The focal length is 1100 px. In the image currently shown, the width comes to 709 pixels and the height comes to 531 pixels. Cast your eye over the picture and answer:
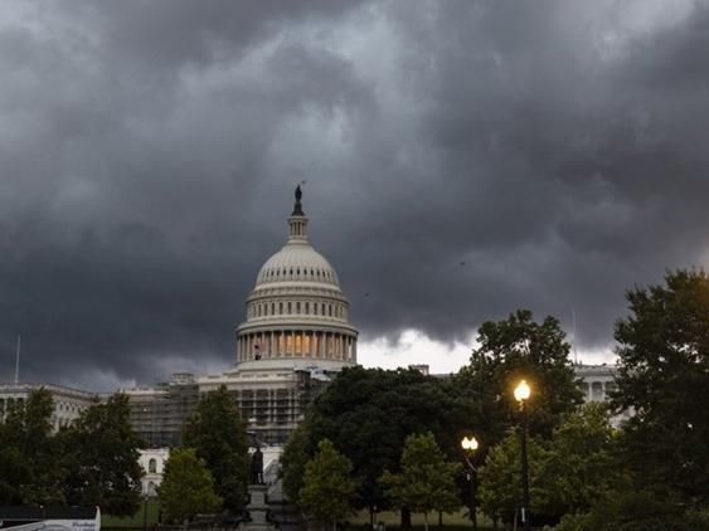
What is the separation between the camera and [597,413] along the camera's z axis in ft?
204

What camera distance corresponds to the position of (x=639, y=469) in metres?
48.0

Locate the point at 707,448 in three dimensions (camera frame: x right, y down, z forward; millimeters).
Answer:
(14126, 7347, 44904)

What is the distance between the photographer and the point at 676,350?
4723cm

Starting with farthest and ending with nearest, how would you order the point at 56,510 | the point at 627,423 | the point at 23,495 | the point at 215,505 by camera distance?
the point at 215,505
the point at 23,495
the point at 627,423
the point at 56,510

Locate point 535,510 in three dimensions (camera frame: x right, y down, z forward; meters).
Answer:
(10.23, 13.83, 62.86)

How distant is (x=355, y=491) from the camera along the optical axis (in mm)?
75500

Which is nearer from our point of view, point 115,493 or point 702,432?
point 702,432

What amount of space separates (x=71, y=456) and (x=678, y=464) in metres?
40.1

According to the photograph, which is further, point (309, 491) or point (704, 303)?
point (309, 491)

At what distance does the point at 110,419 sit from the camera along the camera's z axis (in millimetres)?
72483

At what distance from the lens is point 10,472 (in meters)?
64.6

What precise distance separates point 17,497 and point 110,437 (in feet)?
28.2

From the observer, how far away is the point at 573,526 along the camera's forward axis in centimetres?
4854

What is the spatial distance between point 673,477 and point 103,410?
40660 millimetres

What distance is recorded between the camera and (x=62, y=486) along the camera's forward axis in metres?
68.8

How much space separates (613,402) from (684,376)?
234 inches

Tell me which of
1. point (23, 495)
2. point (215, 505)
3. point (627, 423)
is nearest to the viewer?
point (627, 423)

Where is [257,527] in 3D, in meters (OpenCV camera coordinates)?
(-6.69, 18.12, 76.05)

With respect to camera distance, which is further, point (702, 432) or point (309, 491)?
point (309, 491)

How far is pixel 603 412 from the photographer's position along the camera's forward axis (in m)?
61.5

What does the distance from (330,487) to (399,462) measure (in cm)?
721

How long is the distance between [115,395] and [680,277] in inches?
1595
